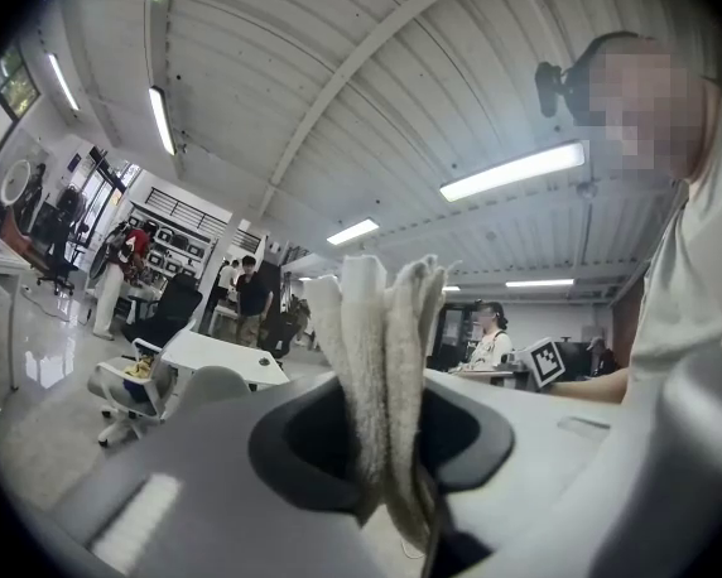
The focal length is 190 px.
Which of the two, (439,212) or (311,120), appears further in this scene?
(439,212)

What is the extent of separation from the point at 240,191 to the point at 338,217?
80.17 inches

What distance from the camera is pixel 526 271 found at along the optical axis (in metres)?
2.958

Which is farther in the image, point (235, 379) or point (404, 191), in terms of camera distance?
point (404, 191)

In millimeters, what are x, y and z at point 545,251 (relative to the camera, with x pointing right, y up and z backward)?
(2972, 564, -2253)

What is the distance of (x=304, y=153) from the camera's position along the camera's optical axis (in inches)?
76.28

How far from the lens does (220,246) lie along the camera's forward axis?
3301 mm

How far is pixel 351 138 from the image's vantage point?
5.298 ft

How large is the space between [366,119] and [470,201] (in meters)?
1.510

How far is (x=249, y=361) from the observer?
115.7cm

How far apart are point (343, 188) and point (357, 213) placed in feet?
1.957

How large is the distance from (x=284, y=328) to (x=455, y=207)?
10.350 feet

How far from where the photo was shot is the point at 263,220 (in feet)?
12.538

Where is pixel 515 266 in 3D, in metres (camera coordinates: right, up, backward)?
(2.970, 0.394, -3.001)

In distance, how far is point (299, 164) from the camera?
2150 millimetres

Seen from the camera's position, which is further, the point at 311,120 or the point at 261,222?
the point at 261,222

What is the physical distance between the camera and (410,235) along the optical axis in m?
2.889
